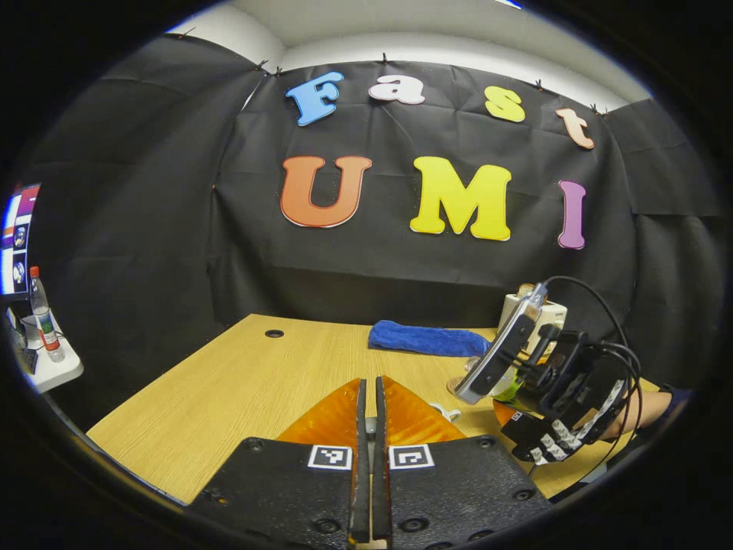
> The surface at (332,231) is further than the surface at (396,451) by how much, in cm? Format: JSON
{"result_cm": 70.7}
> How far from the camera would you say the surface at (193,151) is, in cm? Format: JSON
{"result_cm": 60.5}
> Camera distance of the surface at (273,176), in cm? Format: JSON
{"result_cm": 77.7}
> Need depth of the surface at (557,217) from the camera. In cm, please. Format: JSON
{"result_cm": 67.5}
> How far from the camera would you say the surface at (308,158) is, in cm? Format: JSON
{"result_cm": 78.3}
